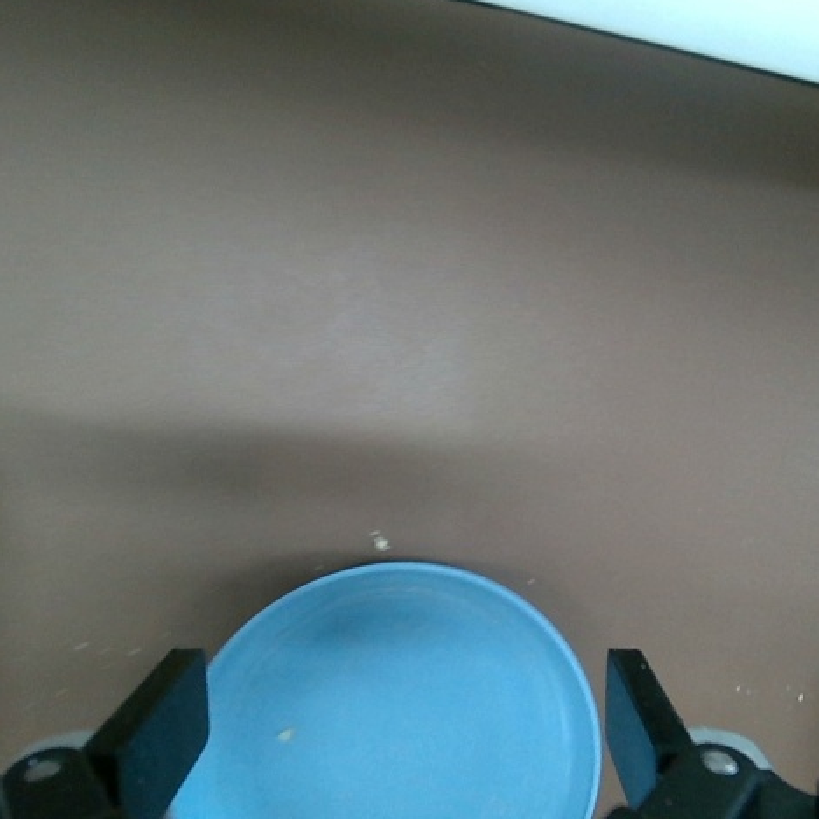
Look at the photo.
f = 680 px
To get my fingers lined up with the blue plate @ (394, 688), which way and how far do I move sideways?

left by 0.018 m

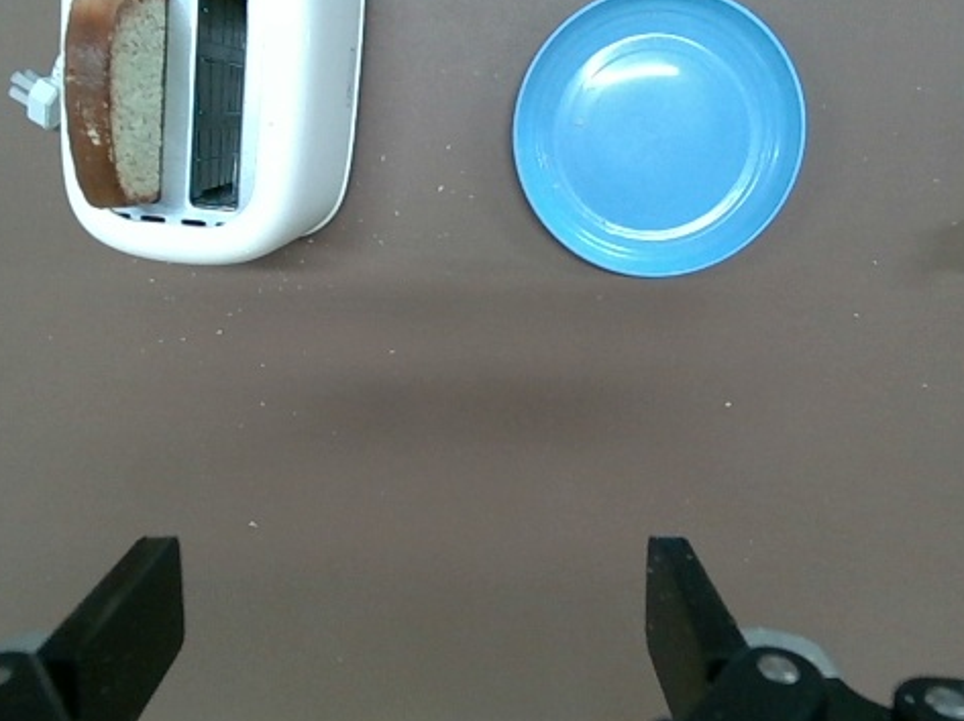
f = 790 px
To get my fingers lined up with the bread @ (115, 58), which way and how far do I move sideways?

left by 0.143 m

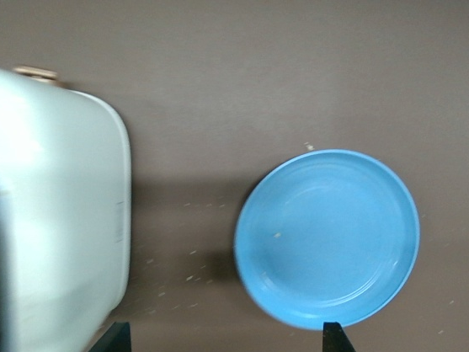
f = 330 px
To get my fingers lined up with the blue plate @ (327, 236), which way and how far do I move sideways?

right by 0.097 m

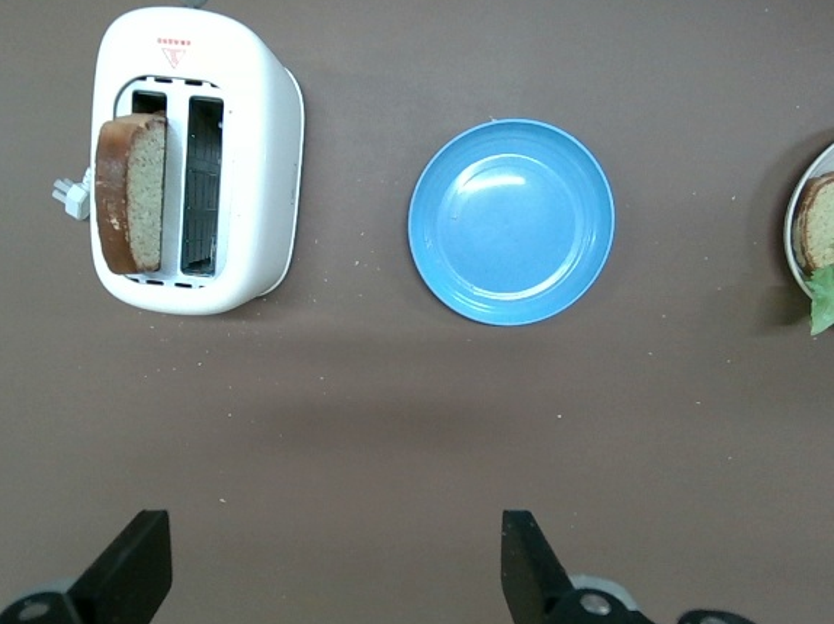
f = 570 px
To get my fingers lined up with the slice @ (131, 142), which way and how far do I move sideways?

left by 0.139 m

